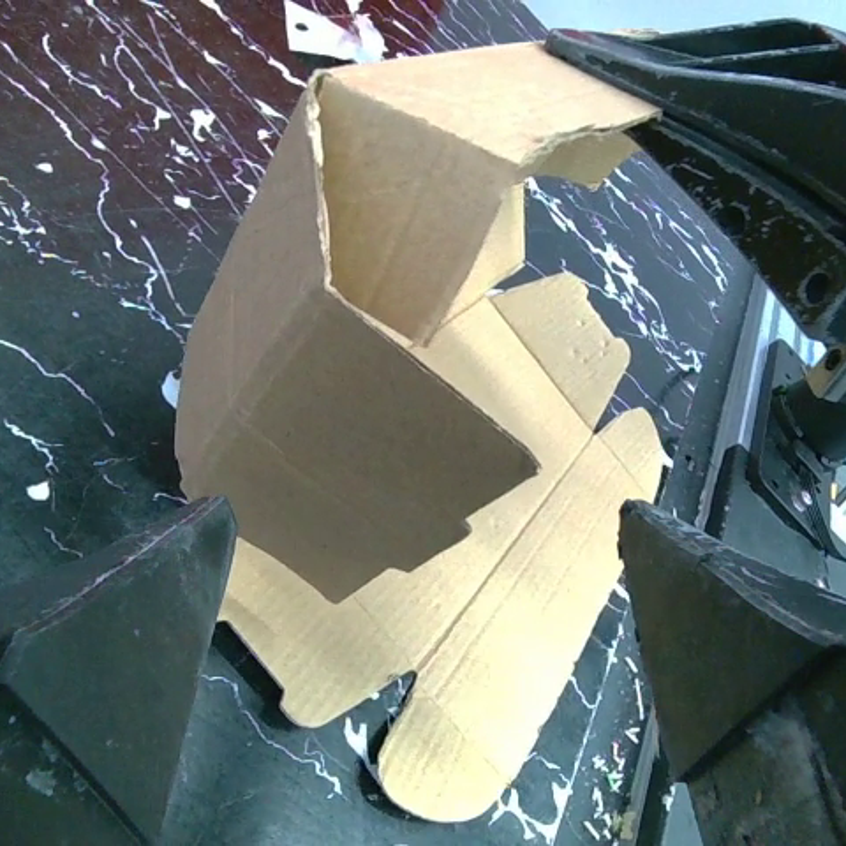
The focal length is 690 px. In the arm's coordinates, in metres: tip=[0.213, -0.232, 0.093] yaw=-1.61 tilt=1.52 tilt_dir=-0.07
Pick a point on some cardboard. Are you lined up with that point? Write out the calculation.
Cardboard: pixel (388, 418)
Spot straight below the gripper: (402, 531)
Offset right in the image ~ -0.016 m
Offset up in the image ~ 0.011 m
Image right, in the arm's axes = (cos(yaw), sin(yaw)) = (cos(-1.61), sin(-1.61)) = (-0.039, -0.999)
Image up, in the arm's axes = (-sin(yaw), cos(yaw)) = (0.999, -0.039)
Move = offset right * image right + offset up * image up = -0.016 * (-0.039, -0.999) + 0.011 * (0.999, -0.039) = (0.012, 0.016) m
New position = tip + move = (0.213, -0.232) + (0.012, 0.016) = (0.225, -0.216) m
Length of the move = sqrt(0.012**2 + 0.016**2) = 0.02000 m
Lined up (within 0.02 m)? 0.02000 >= 0.02, so no
